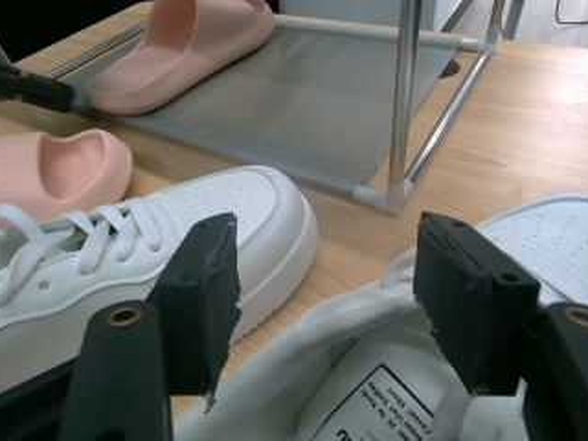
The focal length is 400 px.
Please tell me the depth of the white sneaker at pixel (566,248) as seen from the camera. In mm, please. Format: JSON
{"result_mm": 170}
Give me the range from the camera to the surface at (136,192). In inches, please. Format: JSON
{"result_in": 13.1}
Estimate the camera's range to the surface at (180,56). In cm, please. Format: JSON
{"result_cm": 43.3}
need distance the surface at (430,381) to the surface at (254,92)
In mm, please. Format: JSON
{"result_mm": 346}
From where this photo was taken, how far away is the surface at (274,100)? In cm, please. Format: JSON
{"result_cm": 40.0}
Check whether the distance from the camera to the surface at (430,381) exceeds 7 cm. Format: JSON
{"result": true}
